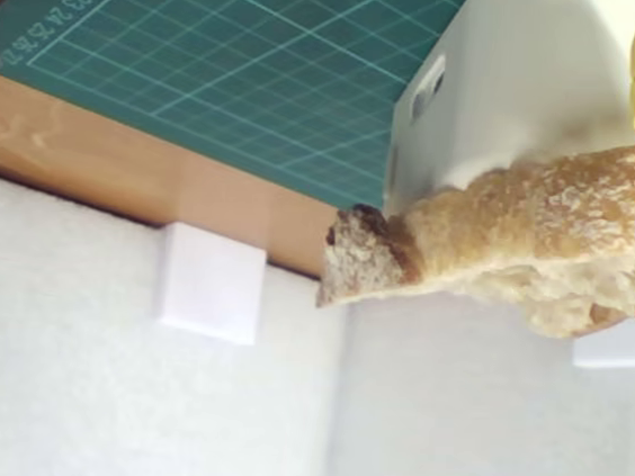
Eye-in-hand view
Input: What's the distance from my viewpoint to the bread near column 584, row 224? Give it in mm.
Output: 211 mm.
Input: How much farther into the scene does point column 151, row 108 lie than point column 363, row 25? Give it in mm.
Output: 76 mm.
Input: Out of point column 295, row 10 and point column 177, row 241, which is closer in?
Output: Point column 295, row 10.
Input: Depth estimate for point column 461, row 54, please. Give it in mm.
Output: 268 mm.
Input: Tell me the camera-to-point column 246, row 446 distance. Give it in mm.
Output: 555 mm.
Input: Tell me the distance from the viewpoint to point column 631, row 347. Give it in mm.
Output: 475 mm.
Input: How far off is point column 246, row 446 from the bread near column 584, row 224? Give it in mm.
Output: 387 mm.
